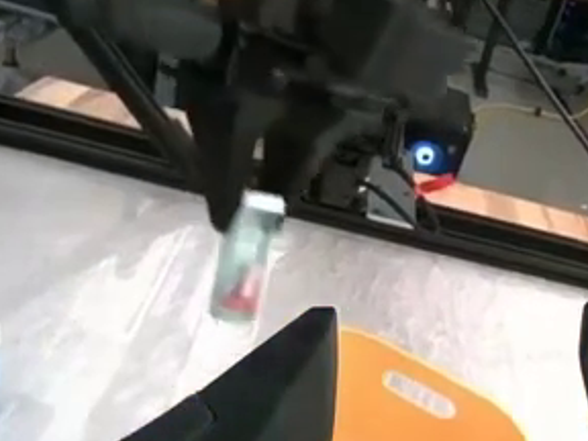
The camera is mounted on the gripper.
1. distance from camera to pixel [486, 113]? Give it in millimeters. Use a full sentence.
As far as I can tell, pixel [486, 113] is 3705 millimetres from the camera.
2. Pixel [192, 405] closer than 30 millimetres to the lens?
Nope.
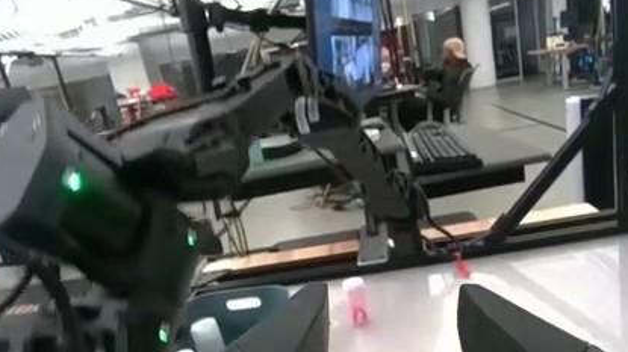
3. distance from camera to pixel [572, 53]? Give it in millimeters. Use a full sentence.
As far as I can tell, pixel [572, 53] is 4067 millimetres from the camera.
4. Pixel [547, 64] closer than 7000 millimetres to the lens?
Yep.
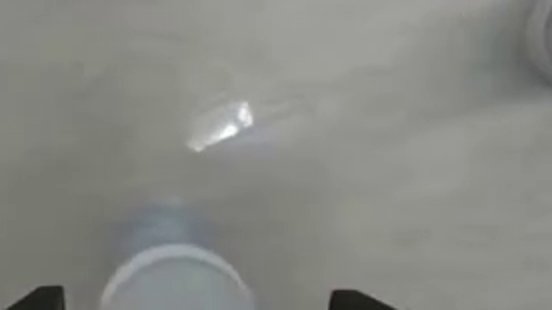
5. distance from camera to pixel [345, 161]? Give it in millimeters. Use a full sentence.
As far as I can tell, pixel [345, 161] is 181 millimetres from the camera.
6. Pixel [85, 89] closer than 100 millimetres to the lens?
Nope.
